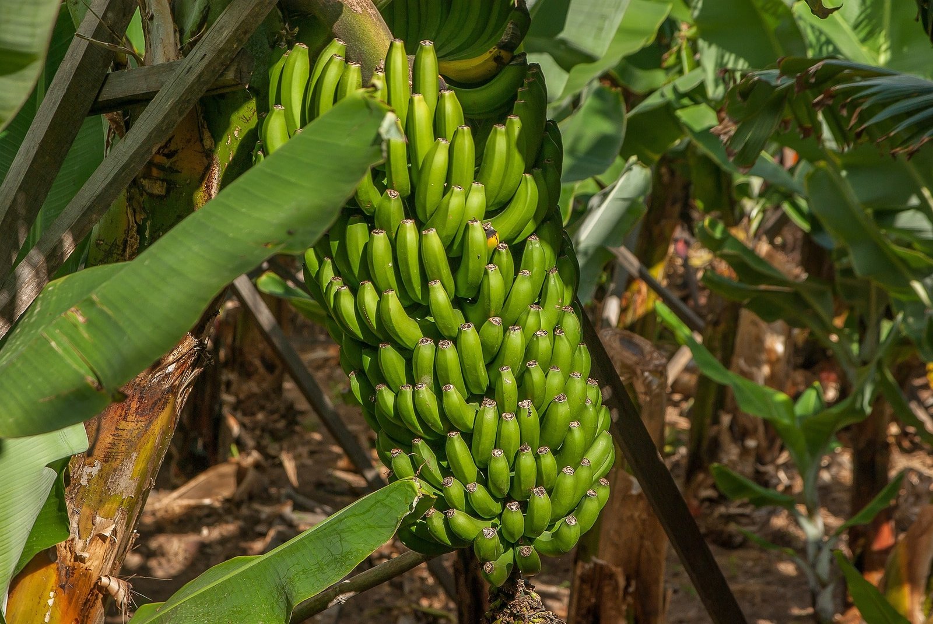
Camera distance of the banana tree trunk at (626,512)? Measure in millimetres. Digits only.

2722

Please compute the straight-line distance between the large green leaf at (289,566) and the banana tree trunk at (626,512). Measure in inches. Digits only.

56.0

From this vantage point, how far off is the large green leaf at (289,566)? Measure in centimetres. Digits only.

147.2

